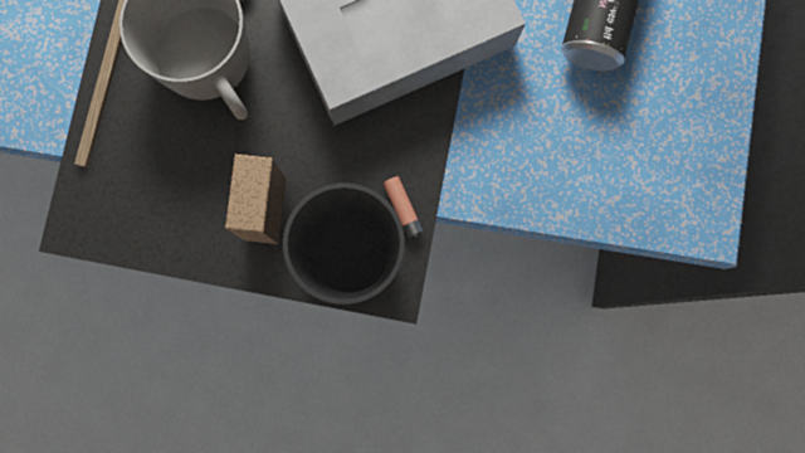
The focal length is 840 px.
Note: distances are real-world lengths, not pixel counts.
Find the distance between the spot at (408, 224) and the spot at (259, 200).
5.3 inches
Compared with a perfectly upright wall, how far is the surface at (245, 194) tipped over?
90°
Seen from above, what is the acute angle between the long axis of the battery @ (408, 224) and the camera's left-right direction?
66°
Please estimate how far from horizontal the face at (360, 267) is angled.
0°
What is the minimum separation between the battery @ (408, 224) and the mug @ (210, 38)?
4.9 inches
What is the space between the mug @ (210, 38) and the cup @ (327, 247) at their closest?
3.7 inches
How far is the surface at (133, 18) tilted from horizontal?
86°
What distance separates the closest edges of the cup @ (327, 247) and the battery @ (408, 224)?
0.5 inches
